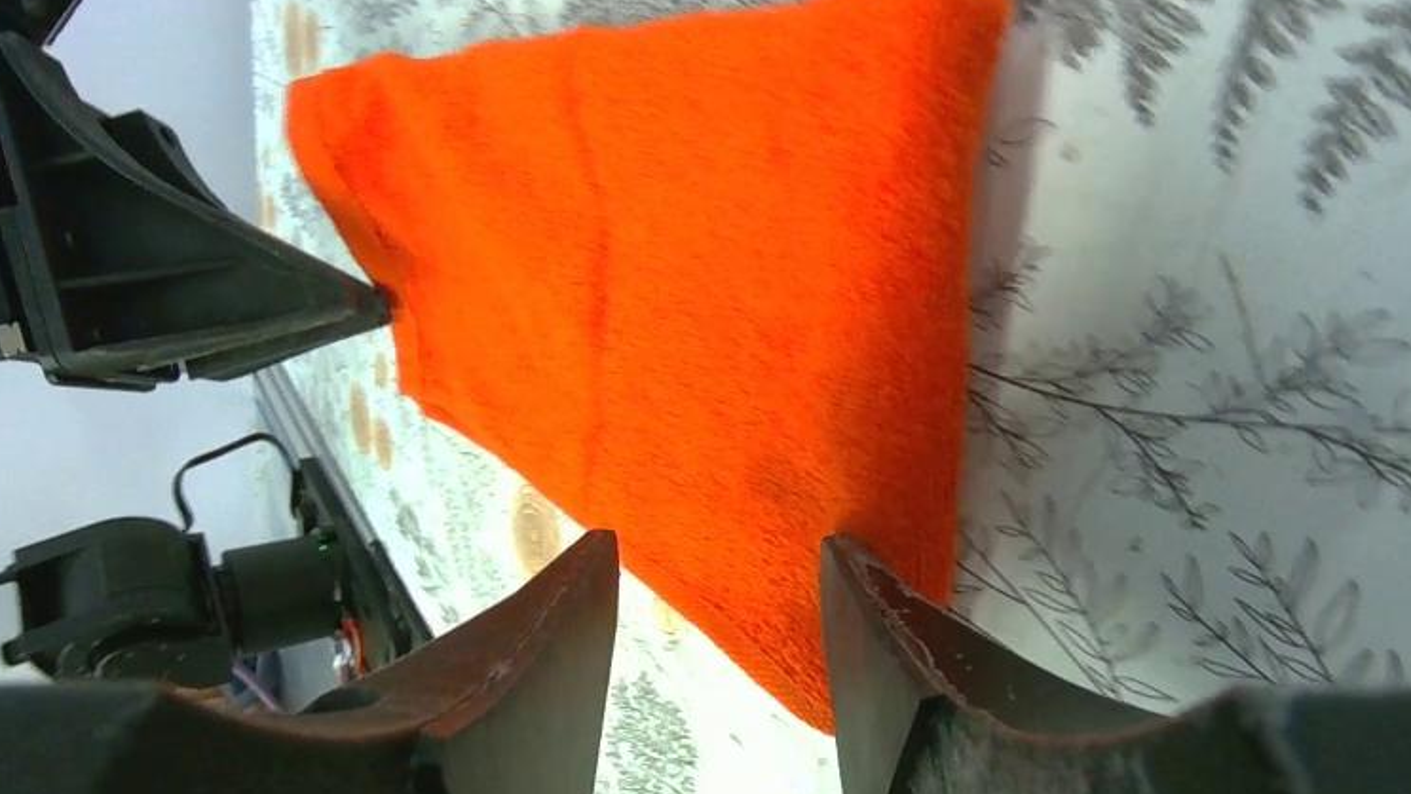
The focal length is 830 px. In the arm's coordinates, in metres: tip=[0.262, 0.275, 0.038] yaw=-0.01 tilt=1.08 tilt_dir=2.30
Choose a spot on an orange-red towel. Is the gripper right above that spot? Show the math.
Orange-red towel: pixel (650, 206)
Where the gripper would land: (800, 525)
Gap right in the image ≈ -0.041 m
Gap up in the image ≈ 0.064 m
Image right, in the arm's axes = (cos(yaw), sin(yaw)) = (cos(-0.01), sin(-0.01)) = (1.000, -0.010)
Image up, in the arm's axes = (-sin(yaw), cos(yaw)) = (0.010, 1.000)
Move = gap right * image right + gap up * image up = -0.041 * (1.000, -0.010) + 0.064 * (0.010, 1.000) = (-0.040, 0.064) m
Target = tip + move = (0.262, 0.275) + (-0.040, 0.064) = (0.222, 0.339) m
Length of the move = sqrt((-0.040)^2 + 0.064^2) = 0.075 m
Lined up (within 0.02 m)? 0.075 >= 0.02, so no
